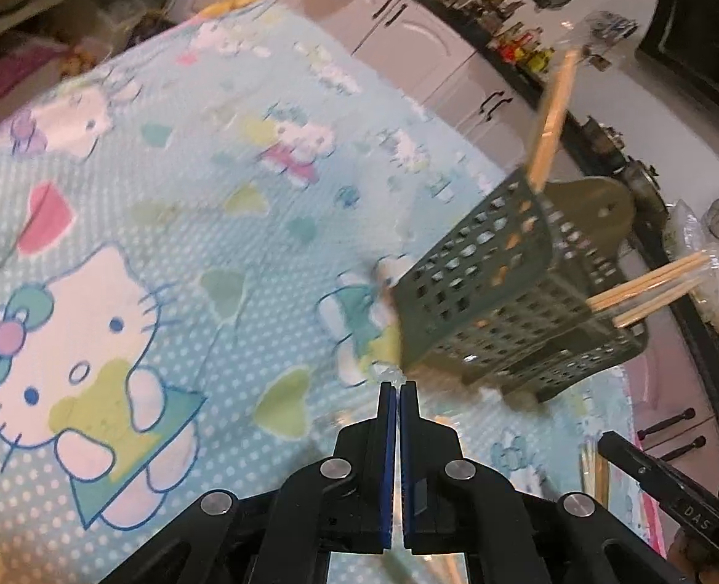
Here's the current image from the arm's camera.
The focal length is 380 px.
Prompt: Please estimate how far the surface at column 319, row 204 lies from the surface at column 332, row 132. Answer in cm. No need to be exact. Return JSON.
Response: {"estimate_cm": 12}

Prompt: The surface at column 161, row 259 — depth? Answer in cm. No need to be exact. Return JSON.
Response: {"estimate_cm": 17}

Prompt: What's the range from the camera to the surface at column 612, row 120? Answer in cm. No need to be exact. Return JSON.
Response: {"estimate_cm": 130}

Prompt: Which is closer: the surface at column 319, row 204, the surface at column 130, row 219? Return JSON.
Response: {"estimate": "surface at column 130, row 219"}

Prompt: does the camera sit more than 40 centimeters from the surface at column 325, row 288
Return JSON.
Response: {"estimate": false}

